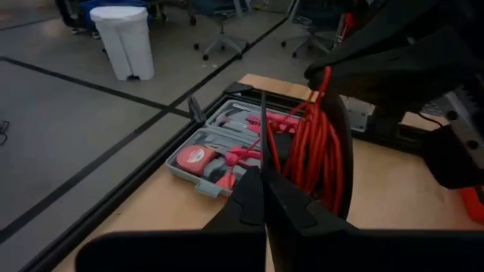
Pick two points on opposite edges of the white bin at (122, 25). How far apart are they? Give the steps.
Real span ≈ 39.1 cm
Edges: (104, 45), (149, 40)
Apparent span = √((149 − 104)² + (45 − 40)²) = 45 px
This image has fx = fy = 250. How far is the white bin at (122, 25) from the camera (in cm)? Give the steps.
Distance from the camera = focal length × real span ÷ apparent span = 250 × 39.1 ÷ 45 = 217.2 cm
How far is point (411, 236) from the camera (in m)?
0.04
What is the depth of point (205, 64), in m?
2.69
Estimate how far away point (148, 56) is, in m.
2.32
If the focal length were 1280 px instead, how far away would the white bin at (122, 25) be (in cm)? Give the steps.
Distance from the camera = focal length × real span ÷ apparent span = 1280 × 39.1 ÷ 45 = 1112.2 cm
